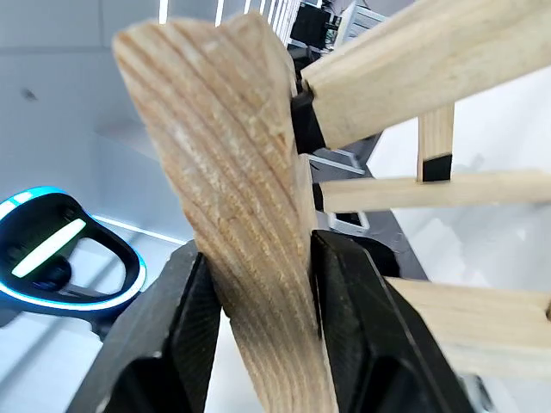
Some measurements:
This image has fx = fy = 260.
Of the point at (244, 159) and the point at (444, 164), the more distant from the viewpoint is the point at (444, 164).
The point at (293, 328) lies at roughly 7.9 centimetres from the camera.
Comparing the point at (439, 243) and the point at (300, 273), the more distant object is the point at (439, 243).
